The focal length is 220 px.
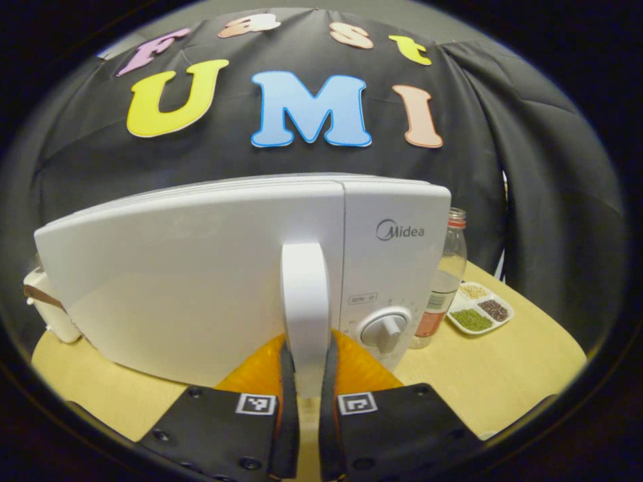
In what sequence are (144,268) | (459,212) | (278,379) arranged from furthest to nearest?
(459,212)
(144,268)
(278,379)

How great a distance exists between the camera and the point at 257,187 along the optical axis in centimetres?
10.5

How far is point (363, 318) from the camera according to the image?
0.468 feet

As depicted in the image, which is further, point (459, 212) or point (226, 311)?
point (459, 212)

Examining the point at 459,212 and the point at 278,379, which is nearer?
the point at 278,379

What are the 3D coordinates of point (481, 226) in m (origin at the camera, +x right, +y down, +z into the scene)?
(0.680, -0.072, 0.716)

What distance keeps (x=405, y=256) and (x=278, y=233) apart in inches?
3.18

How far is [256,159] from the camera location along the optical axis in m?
0.547

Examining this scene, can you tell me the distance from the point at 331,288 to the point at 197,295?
0.085 meters

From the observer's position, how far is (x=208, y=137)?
1.587ft

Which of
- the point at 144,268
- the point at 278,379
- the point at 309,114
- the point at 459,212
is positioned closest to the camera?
the point at 278,379

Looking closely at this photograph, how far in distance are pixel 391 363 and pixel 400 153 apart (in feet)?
2.284

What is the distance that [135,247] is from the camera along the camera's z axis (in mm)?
96

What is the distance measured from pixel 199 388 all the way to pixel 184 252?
8.4cm

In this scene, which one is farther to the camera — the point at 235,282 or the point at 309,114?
the point at 309,114

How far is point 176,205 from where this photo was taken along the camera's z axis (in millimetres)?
95

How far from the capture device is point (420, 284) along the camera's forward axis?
142mm

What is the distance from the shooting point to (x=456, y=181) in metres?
0.695

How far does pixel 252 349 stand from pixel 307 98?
2.287ft

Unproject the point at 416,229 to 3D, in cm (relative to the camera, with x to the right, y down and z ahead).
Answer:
(6.0, -0.8, 12.4)

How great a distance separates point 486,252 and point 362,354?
3.117ft

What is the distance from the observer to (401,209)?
0.386 feet

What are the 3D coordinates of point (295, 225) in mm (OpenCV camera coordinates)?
(-14, -9, 110)
